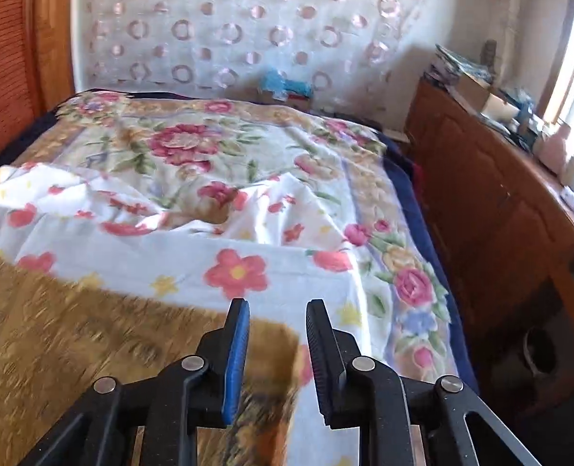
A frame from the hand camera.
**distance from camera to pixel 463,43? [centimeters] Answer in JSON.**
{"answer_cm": 132.3}

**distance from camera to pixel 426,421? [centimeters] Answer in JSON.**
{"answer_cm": 6.4}

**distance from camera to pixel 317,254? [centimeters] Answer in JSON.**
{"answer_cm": 29.7}

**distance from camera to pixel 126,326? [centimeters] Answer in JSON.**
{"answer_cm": 19.8}

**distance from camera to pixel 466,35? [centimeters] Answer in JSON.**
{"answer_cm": 128.2}

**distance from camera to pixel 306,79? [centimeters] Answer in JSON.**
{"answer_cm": 159.5}

